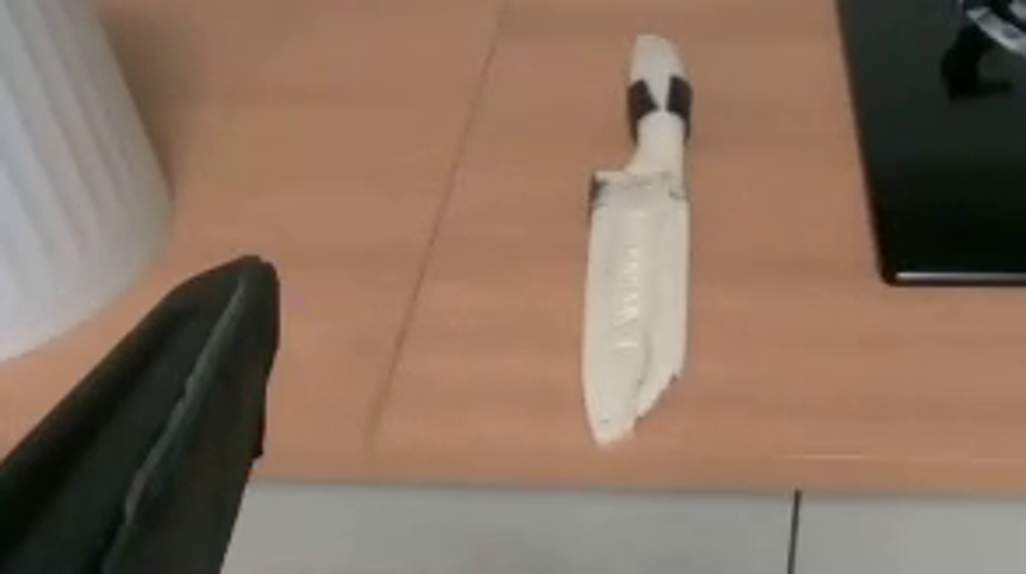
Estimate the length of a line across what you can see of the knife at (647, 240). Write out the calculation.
Actual size: about 4.4 cm
Edges: (585, 238), (690, 242)
Apparent size = sqrt((690 - 585)^2 + (242 - 238)^2) = 105 px
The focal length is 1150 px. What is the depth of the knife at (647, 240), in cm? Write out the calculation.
Distance = focal length * actual size / apparent size = 1150 * 4.4 / 105 = 48.2 cm
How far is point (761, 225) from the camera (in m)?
0.502
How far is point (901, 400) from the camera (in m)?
0.420
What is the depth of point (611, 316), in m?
0.440
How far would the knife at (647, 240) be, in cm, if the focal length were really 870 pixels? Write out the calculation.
Distance = focal length * actual size / apparent size = 870 * 4.4 / 105 = 36.5 cm
